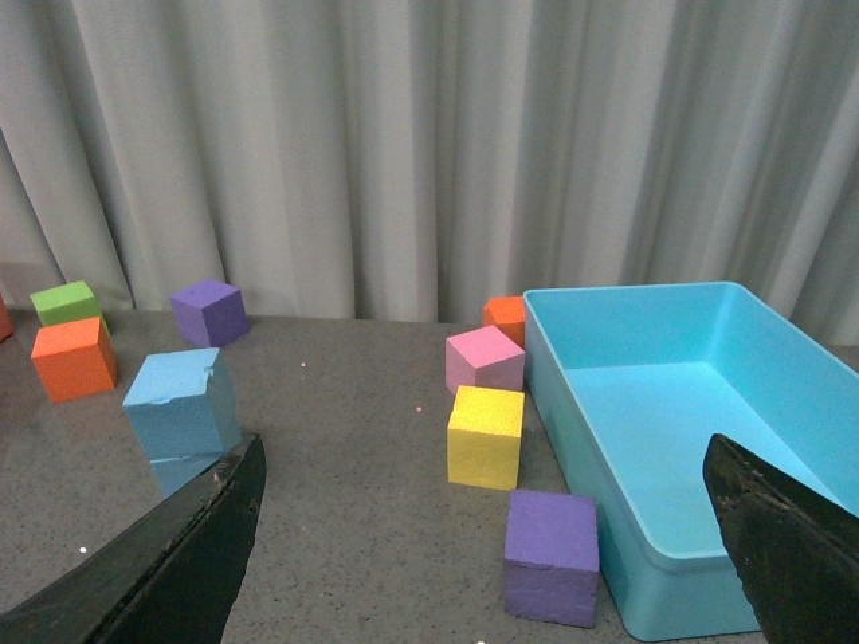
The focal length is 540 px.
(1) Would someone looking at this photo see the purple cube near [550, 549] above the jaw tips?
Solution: No.
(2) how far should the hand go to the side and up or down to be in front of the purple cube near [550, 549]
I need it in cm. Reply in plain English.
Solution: Shift it 6.7 centimeters to the right and 21.6 centimeters down.
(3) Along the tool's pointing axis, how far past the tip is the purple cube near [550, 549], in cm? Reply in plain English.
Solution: 14.3 centimeters along the approach axis.
